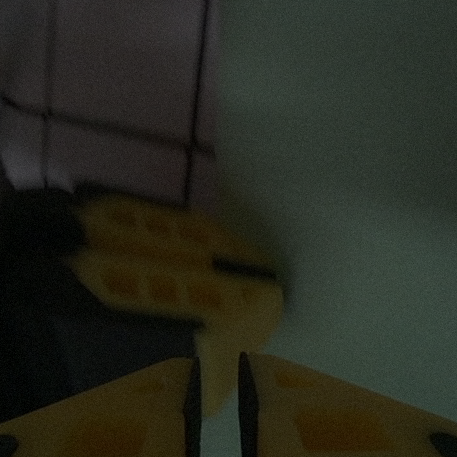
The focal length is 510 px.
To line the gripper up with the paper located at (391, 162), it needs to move forty-seven millimetres right.
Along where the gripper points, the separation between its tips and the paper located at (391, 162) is sixty millimetres.
